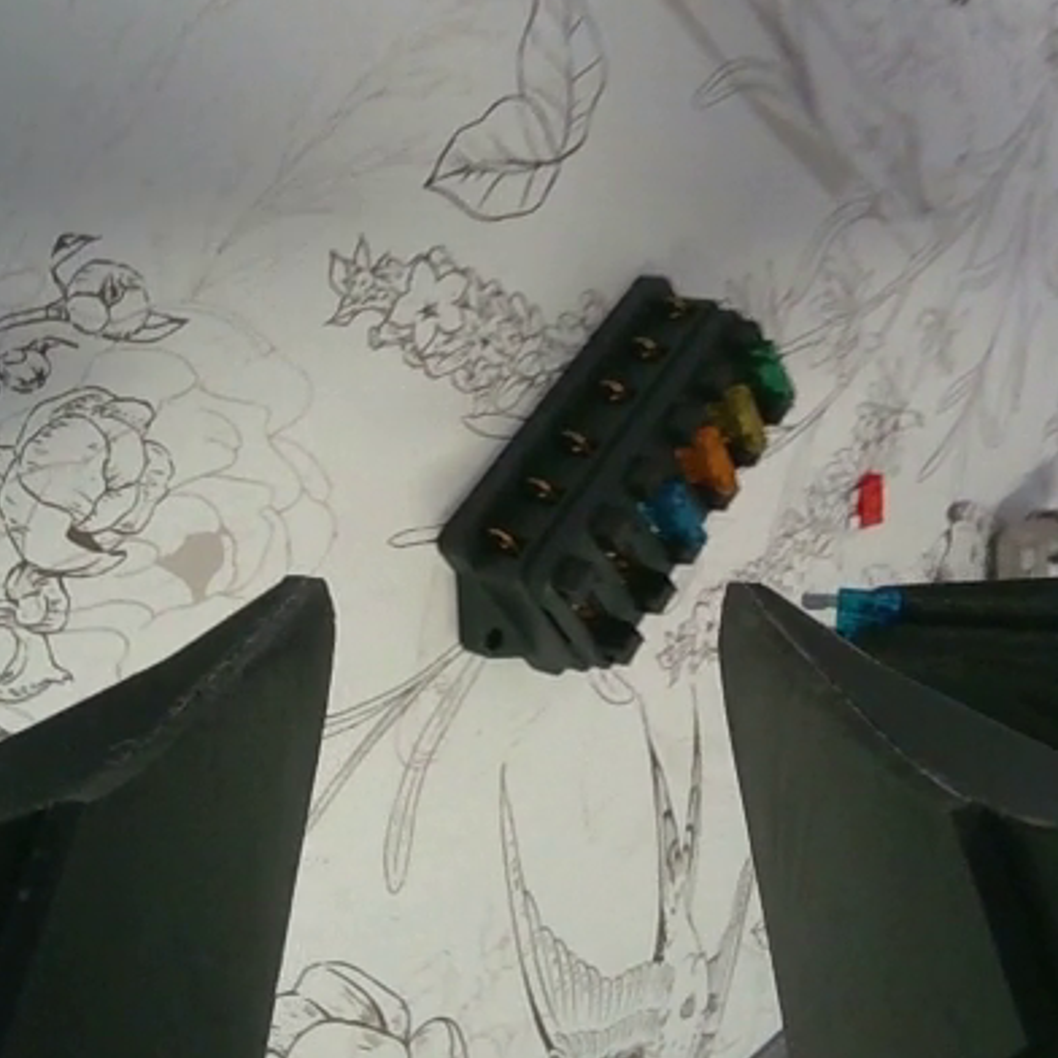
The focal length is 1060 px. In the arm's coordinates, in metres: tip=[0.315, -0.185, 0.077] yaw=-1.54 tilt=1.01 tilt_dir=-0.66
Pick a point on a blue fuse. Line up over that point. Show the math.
Blue fuse: pixel (676, 511)
Where the gripper would land: (227, 523)
Gap right in the image ≈ 0.094 m
Gap up in the image ≈ -0.006 m
Image right, in the arm's axes = (cos(yaw), sin(yaw)) = (cos(-1.54), sin(-1.54)) = (0.031, -1.000)
Image up, in the arm's axes = (-sin(yaw), cos(yaw)) = (1.000, 0.031)
Move = gap right × image right + gap up × image up = 0.094 × (0.031, -1.000) + (-0.006) × (1.000, 0.031) = (-0.003, -0.094) m
New position = tip + move = (0.315, -0.185) + (-0.003, -0.094) = (0.312, -0.279) m
Length of the move = √((-0.003)² + (-0.094)²) = 0.094 m
Lined up already (within 0.02 m)? 0.094 ≥ 0.02, so no
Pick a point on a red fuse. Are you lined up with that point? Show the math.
Red fuse: pixel (867, 497)
Where the gripper would land: (227, 523)
Gap right in the image ≈ 0.252 m
Gap up in the image ≈ -0.029 m, ignoring height (the point only appears above the landing spot because of the viewpoint)
Image right, in the arm's axes = (cos(yaw), sin(yaw)) = (cos(-1.54), sin(-1.54)) = (0.031, -1.000)
Image up, in the arm's axes = (-sin(yaw), cos(yaw)) = (1.000, 0.031)
Move = gap right × image right + gap up × image up = 0.252 × (0.031, -1.000) + (-0.029) × (1.000, 0.031) = (-0.021, -0.253) m
New position = tip + move = (0.315, -0.185) + (-0.021, -0.253) = (0.294, -0.438) m
Length of the move = √((-0.021)² + (-0.253)²) = 0.254 m
Lined up (within 0.02 m)? 0.254 ≥ 0.02, so no
